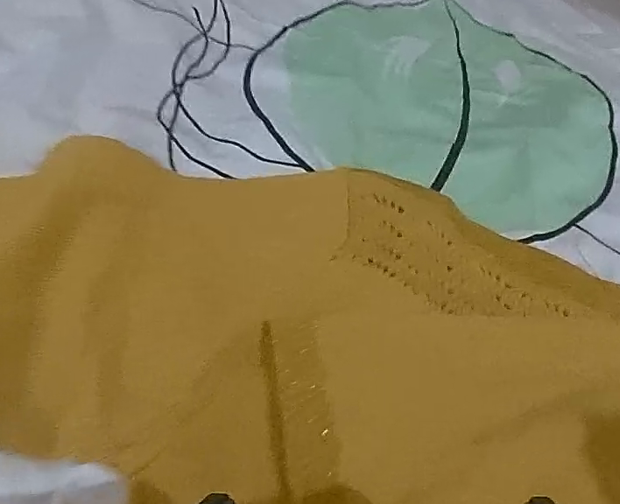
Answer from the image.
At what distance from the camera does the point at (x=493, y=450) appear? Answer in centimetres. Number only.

21.0

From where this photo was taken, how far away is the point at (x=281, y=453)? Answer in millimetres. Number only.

195

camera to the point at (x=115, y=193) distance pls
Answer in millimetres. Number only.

249

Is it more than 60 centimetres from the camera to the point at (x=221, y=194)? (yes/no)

no

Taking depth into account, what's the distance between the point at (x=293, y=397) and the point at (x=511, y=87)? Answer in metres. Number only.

0.292

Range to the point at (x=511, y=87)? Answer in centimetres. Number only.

41.2

